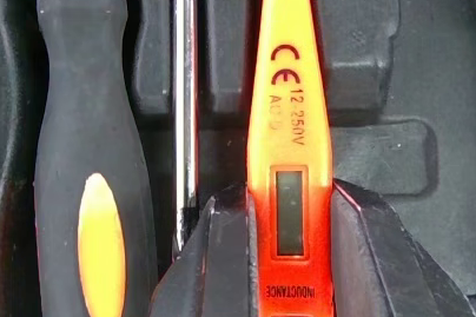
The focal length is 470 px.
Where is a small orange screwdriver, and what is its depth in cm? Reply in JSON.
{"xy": [288, 99], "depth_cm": 9.2}
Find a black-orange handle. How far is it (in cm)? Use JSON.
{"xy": [92, 230], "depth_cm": 8.7}
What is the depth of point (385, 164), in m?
0.12
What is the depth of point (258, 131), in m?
0.09
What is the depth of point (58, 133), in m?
0.09
